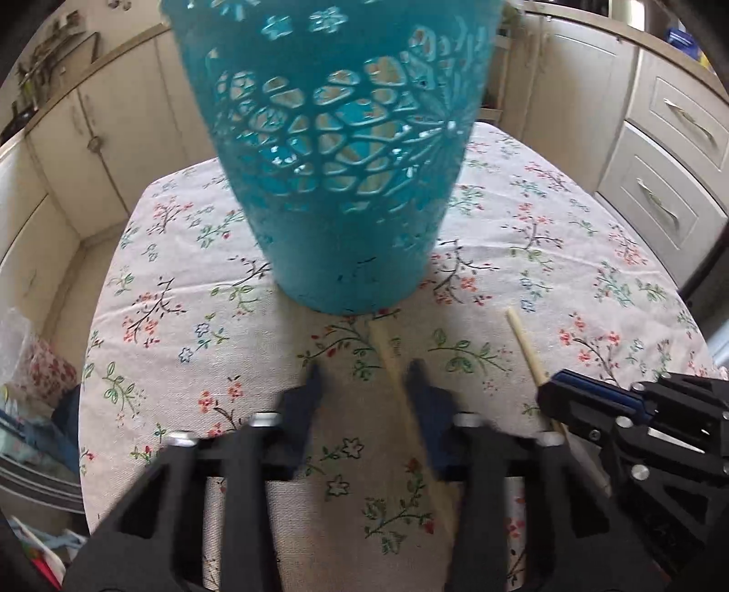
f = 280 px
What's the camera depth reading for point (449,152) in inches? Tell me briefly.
Estimated at 3.4 inches.
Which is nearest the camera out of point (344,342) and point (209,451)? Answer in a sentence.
Point (209,451) is in front.
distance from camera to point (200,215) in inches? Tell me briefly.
8.2 inches.
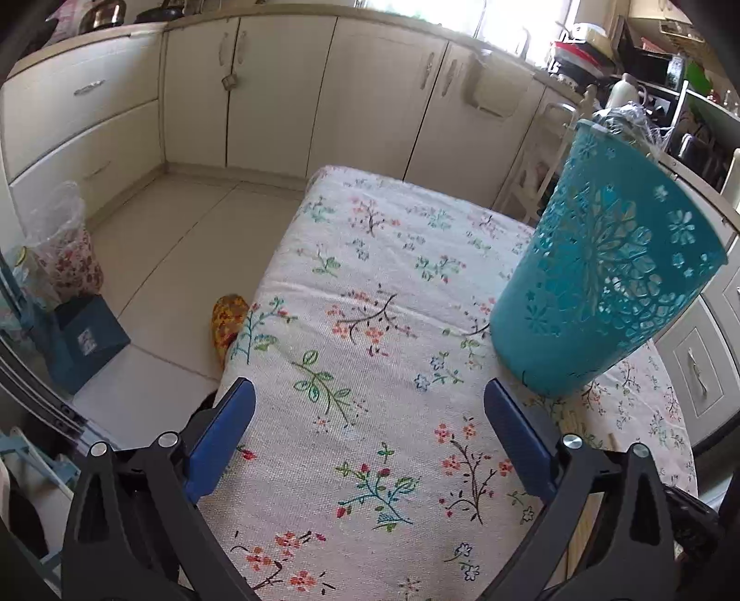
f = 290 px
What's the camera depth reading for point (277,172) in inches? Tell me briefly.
Estimated at 40.5 inches.
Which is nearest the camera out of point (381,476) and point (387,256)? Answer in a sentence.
Point (381,476) is in front.
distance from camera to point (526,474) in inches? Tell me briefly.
2.7 inches.
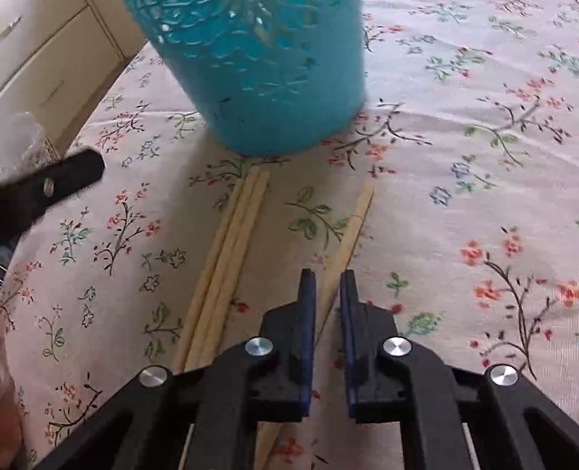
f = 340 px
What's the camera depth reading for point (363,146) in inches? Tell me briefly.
Estimated at 6.6 inches.
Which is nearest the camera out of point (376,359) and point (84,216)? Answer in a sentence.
Point (376,359) is in front.
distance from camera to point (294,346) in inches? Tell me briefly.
3.4 inches.
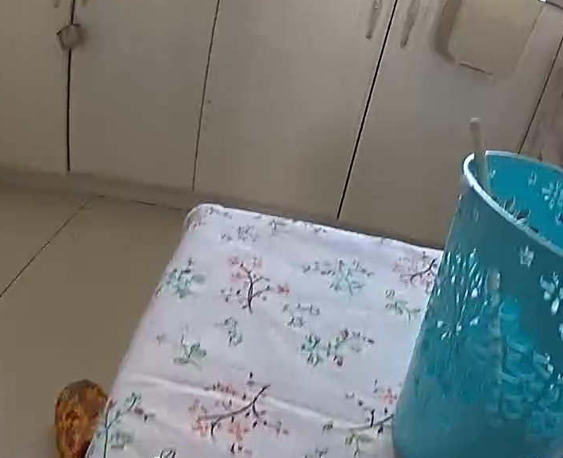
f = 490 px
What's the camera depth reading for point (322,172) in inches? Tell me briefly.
Estimated at 46.0 inches.
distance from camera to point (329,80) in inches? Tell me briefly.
41.6 inches.
